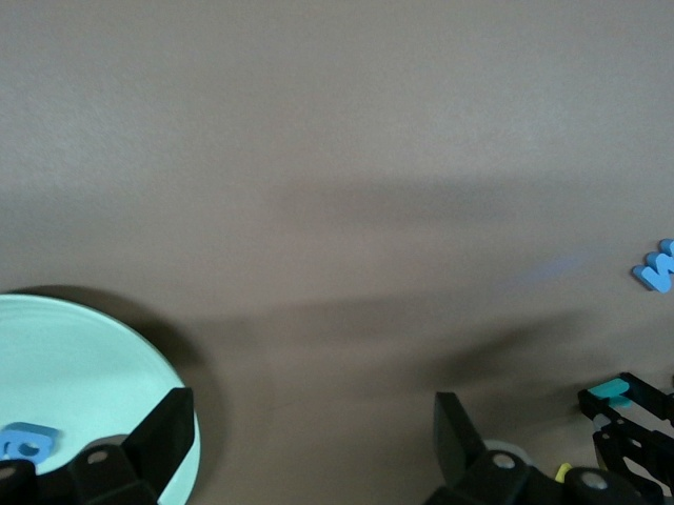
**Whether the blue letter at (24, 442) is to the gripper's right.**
No.

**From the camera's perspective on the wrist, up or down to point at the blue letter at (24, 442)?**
That's a move down.

